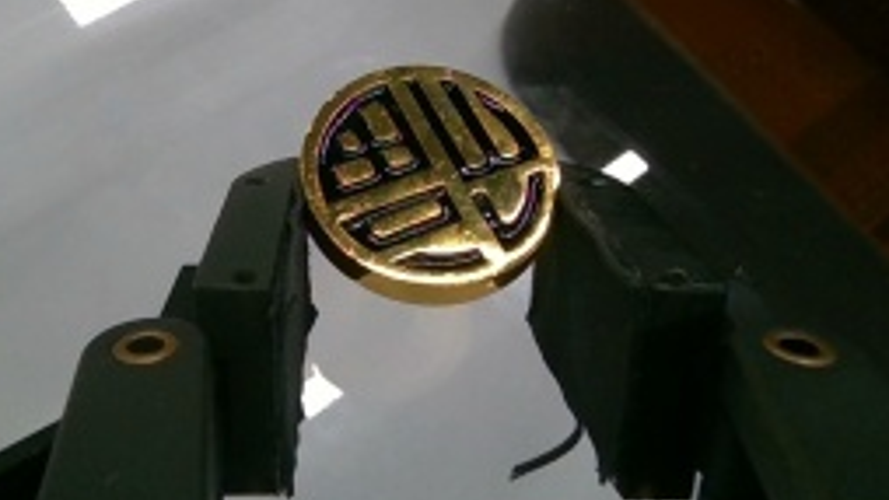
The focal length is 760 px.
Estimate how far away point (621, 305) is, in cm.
7.6
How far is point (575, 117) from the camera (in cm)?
22.9
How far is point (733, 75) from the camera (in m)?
0.27
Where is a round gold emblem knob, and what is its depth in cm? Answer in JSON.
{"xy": [425, 155], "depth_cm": 9.8}
